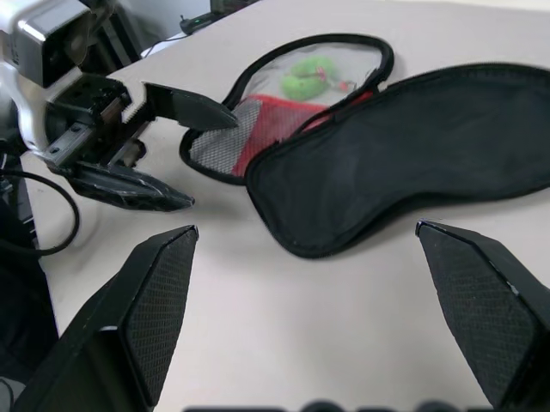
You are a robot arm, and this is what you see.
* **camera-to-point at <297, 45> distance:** 44.0 cm
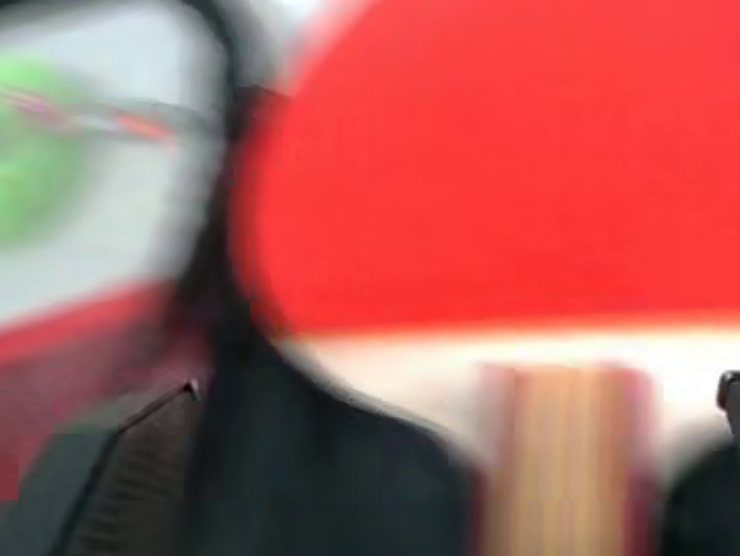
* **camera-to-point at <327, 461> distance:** 16.6 cm
